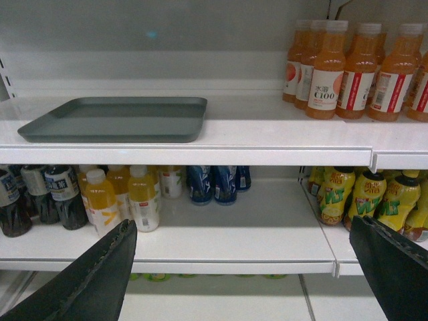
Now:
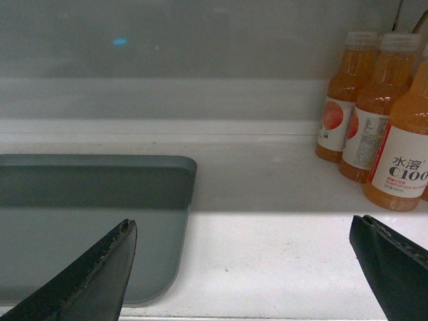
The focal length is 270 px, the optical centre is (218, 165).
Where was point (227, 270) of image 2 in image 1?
[224, 134]
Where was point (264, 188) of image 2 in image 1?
[247, 112]
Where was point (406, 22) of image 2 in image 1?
[334, 15]
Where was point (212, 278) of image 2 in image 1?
[217, 136]
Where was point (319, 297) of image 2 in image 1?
[268, 140]
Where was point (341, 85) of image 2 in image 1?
[293, 52]
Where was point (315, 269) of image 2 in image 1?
[269, 135]
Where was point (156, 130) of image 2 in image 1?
[179, 86]
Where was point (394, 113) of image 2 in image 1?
[316, 62]
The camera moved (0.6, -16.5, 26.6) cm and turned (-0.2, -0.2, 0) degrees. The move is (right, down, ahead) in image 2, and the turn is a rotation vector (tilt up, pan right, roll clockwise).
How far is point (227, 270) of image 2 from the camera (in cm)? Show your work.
In image 1: (224, 134)
Lens distortion: small
Corrected for the turn = (224, 134) rotated by (0.2, 0.2, 0) degrees = (225, 133)
Disparity in y = 133 - 270 = -137 px
Pixels from centre = 133 - 165 = -32 px
Depth = (focal length × move down - pixels from centre × move ahead) / disparity = (270 × (-16.5) - (-32) × 26.6) / (-137) = (-4455 - (-851.2)) / (-137) = -3603.8 / (-137) = 26.3 cm
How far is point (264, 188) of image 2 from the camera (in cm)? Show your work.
In image 1: (247, 112)
Lens distortion: small
Corrected for the turn = (247, 112) rotated by (0.2, 0.2, 0) degrees = (248, 111)
Disparity in y = 111 - 188 = -77 px
Pixels from centre = 111 - 165 = -54 px
Depth = (focal length × move down - pixels from centre × move ahead) / disparity = (270 × (-16.5) - (-54) × 26.6) / (-77) = (-4455 - (-1436.4)) / (-77) = -3018.6 / (-77) = 39.2 cm
